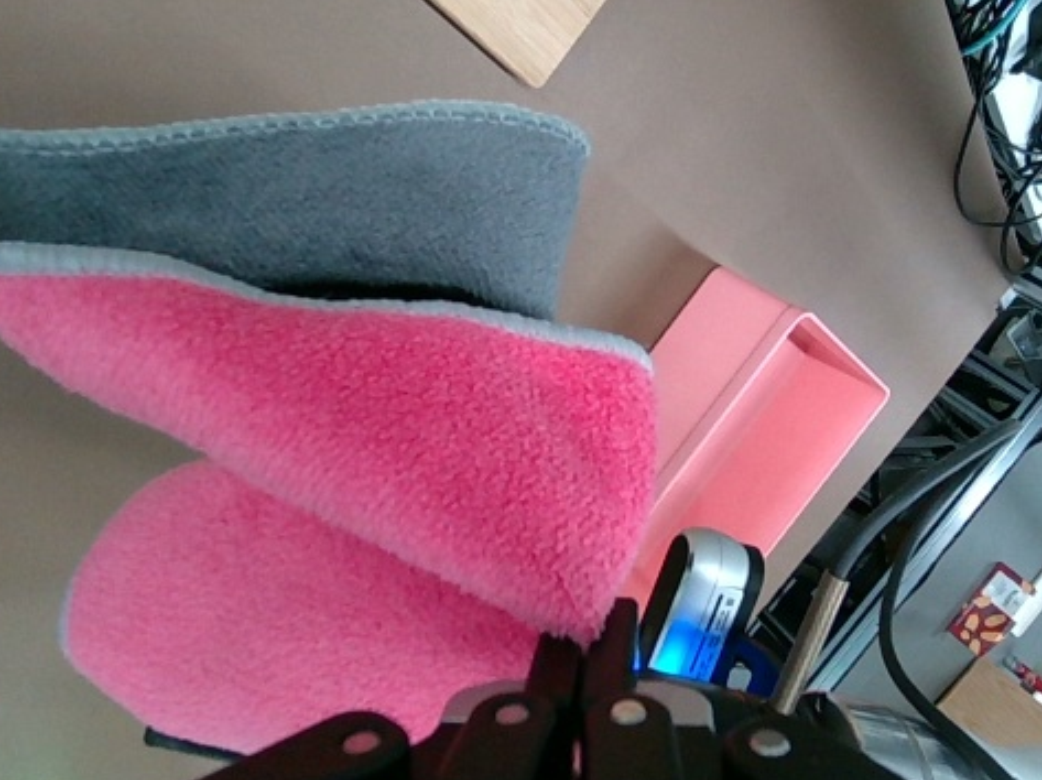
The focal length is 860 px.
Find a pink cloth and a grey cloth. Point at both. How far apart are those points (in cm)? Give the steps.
Pink cloth: pixel (236, 622), depth ≈ 17.4 cm
Grey cloth: pixel (428, 199), depth ≈ 16.1 cm
Offset across the image ≈ 9.5 cm
Depth offset = 17.4 - 16.1 = 1.3 cm
Straight-line distance = sqrt(offset across the image^2 + depth offset^2) = sqrt(9.5^2 + 1.3^2) = 9.6 cm
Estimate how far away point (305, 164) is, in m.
0.15
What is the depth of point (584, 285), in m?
0.64
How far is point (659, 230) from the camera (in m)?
0.66
